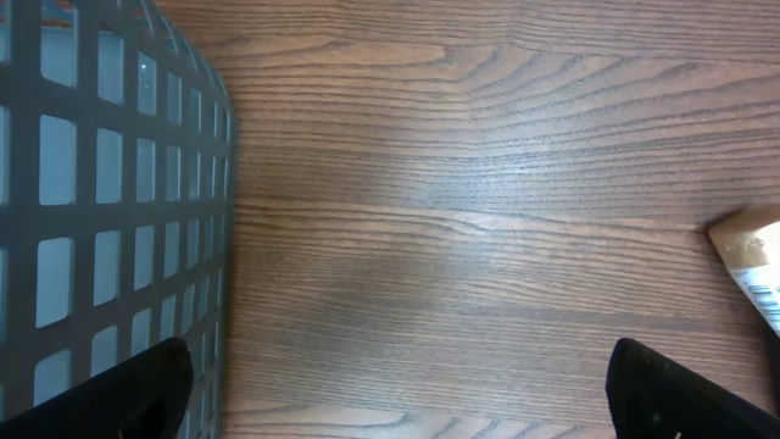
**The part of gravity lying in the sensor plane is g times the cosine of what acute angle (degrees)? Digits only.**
86

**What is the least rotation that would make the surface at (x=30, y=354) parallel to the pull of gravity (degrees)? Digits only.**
7

